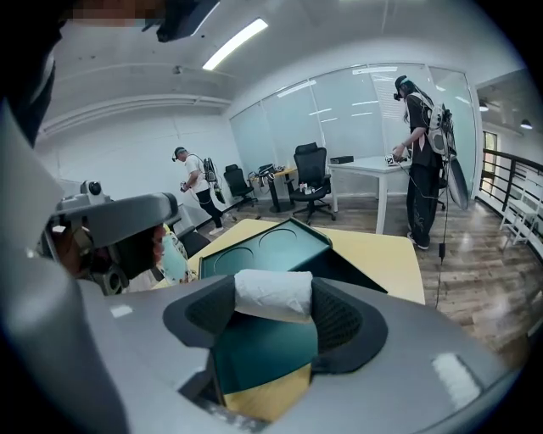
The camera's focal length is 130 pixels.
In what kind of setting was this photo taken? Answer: An indoor office or workspace
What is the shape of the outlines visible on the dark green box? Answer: Circular
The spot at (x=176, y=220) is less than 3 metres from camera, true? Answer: Yes
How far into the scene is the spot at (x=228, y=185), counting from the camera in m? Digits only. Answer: 3.20
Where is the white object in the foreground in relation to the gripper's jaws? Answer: The white object is between the two dark jaws of the gripper.
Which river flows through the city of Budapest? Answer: The Danube flows through Budapest.
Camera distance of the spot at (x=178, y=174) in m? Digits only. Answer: 2.24
